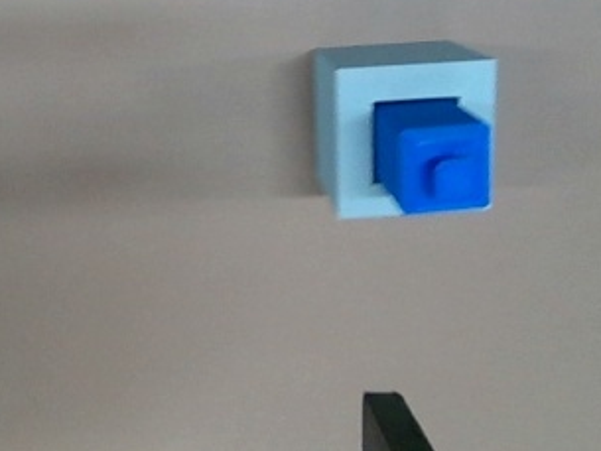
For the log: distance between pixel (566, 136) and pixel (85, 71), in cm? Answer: 33cm
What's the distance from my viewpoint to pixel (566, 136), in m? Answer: 0.55m
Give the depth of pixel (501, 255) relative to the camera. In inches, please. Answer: 23in
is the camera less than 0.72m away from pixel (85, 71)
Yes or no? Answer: yes
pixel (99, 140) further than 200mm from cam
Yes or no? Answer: yes
